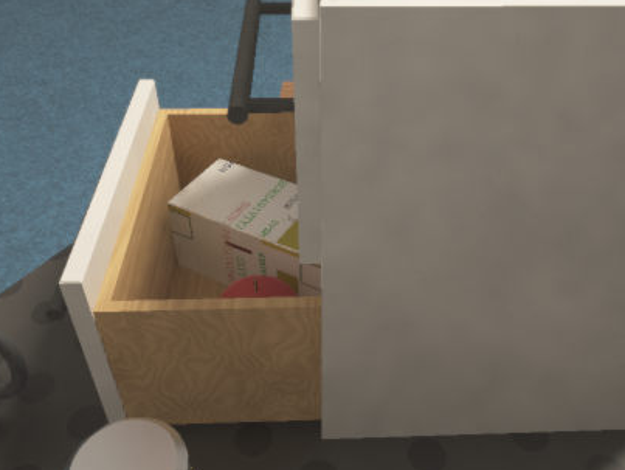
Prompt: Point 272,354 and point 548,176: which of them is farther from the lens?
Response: For point 272,354 versus point 548,176, the deeper object is point 272,354.

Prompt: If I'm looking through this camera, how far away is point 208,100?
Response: The range from the camera to point 208,100 is 87 in.

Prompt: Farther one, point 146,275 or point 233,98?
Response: Of point 146,275 and point 233,98, the more remote from the camera is point 146,275.

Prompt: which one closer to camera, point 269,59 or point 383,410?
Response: From the camera's viewpoint, the closer of point 269,59 and point 383,410 is point 383,410.

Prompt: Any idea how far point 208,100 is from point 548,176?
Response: The real-world distance between point 208,100 and point 548,176 is approximately 79 in.

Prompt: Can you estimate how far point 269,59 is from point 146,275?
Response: Point 146,275 and point 269,59 sit about 82 in from each other.

